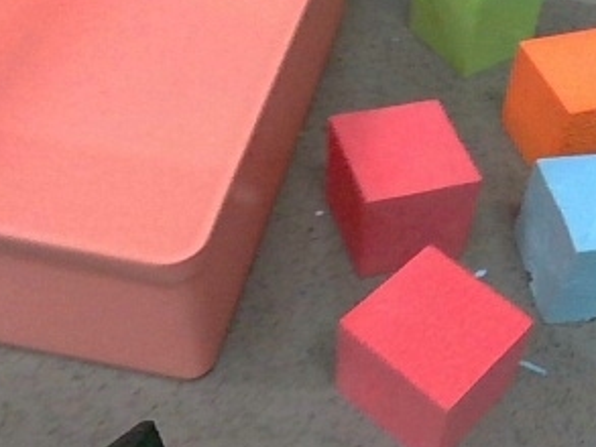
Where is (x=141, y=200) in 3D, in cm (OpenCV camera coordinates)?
(-8.2, -1.1, 45.3)

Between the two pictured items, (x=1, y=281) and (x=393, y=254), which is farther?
(x=393, y=254)

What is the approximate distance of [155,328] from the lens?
0.337 metres

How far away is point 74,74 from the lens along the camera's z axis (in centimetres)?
52.3

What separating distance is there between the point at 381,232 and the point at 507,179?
11.6cm

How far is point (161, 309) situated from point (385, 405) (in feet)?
0.332

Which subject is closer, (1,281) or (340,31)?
(1,281)

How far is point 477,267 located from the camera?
1.390 feet

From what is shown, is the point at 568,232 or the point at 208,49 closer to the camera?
the point at 568,232

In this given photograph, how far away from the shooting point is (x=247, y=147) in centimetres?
33.8

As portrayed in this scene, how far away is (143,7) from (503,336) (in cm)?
35.8

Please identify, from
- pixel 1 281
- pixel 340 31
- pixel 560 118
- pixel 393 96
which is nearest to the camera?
pixel 1 281

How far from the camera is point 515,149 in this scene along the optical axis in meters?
0.485

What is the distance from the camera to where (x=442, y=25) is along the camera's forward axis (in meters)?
0.532

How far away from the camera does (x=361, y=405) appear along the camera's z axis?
1.184 ft

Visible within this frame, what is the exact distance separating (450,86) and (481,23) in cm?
4.3

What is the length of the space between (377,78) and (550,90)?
0.131 m

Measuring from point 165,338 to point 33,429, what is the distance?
0.076 meters

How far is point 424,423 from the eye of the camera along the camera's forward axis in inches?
12.73

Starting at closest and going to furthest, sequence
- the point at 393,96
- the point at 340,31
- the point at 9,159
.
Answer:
the point at 9,159, the point at 393,96, the point at 340,31

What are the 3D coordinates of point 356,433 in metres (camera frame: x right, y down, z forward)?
(0.026, 0.094, 0.358)

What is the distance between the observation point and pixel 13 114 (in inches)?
19.64

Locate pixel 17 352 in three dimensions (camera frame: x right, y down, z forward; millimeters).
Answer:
(-127, 60, 390)
